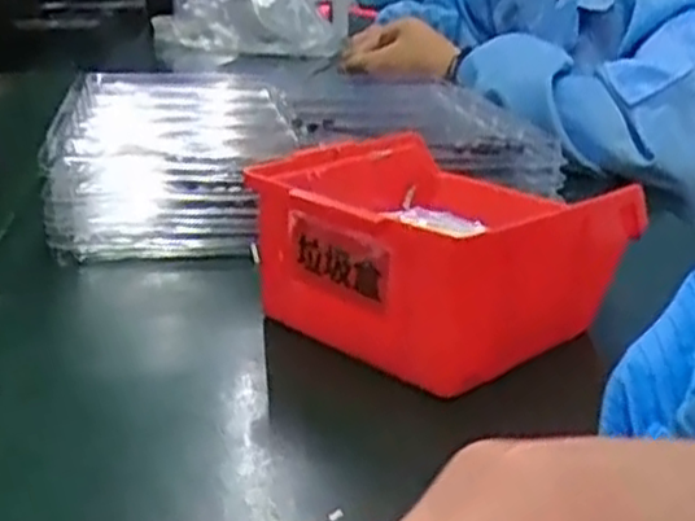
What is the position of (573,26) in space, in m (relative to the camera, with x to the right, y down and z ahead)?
(0.186, -0.193, 0.749)

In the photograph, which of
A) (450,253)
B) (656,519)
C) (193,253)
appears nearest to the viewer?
(656,519)

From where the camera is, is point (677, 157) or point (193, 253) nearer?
point (193, 253)

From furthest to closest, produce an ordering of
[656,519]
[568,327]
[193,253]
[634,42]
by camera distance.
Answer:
[634,42], [193,253], [568,327], [656,519]

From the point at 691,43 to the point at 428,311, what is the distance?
0.35 meters

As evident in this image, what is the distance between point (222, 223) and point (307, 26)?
0.58 m

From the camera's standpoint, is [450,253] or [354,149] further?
[354,149]

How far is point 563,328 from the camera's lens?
1.231 ft

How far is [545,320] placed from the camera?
0.36 metres

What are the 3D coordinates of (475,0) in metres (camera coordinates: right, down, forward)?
(0.128, -0.260, 0.909)

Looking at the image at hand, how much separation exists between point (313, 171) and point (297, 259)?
52 mm

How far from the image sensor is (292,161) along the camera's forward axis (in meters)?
0.41

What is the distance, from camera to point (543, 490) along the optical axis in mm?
142

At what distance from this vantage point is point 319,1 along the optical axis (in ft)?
3.39

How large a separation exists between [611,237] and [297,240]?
13.0 cm

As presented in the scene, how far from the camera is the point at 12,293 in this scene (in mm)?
440

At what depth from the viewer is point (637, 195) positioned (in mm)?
377

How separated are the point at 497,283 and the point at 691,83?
0.32 m

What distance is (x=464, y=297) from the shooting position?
0.32 metres

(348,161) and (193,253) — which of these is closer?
(348,161)

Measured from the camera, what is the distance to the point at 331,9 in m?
1.06

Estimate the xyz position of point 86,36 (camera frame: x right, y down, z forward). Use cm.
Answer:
(-33.0, -28.3, 114.7)

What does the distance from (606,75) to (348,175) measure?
0.27 metres
